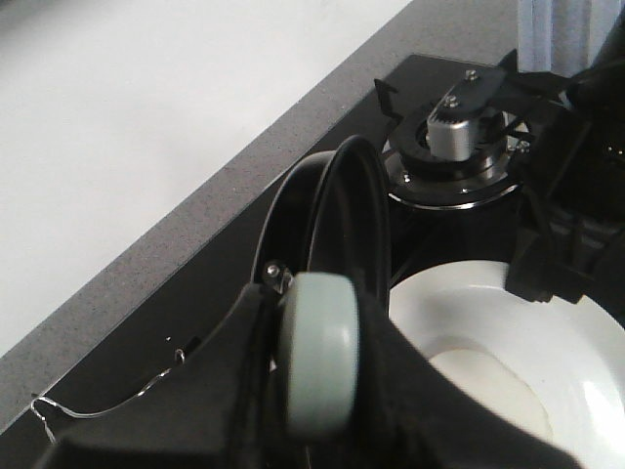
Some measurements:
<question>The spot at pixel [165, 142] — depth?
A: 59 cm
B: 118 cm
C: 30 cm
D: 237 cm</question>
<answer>A: 59 cm</answer>
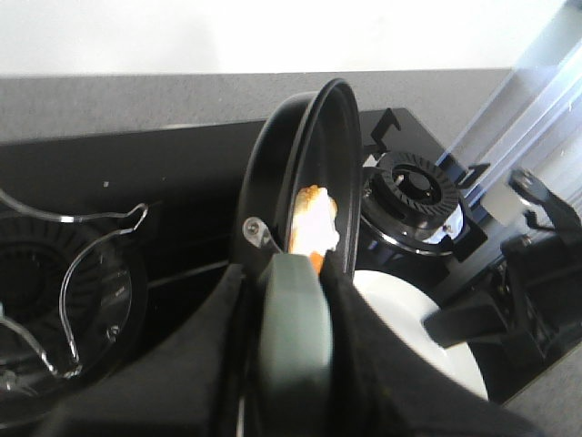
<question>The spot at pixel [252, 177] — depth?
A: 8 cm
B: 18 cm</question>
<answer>B: 18 cm</answer>
